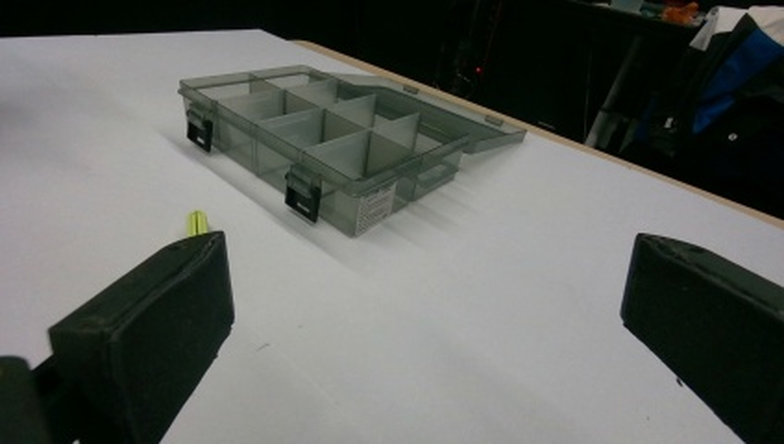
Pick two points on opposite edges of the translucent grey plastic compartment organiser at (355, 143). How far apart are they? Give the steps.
Actual size ≈ 21.5 cm
Edges: (179, 88), (442, 184)
Size in the image = √((442 - 179)² + (184 - 88)²) = 280 px
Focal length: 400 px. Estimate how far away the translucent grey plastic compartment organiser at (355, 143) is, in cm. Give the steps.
Depth = focal length · actual size / size in the image = 400 · 21.5 / 280 = 30.7 cm
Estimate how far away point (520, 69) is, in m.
1.67
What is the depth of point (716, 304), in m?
0.07
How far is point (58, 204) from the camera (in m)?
0.24
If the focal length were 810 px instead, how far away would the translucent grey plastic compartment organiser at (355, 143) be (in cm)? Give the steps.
Depth = focal length · actual size / size in the image = 810 · 21.5 / 280 = 62.2 cm
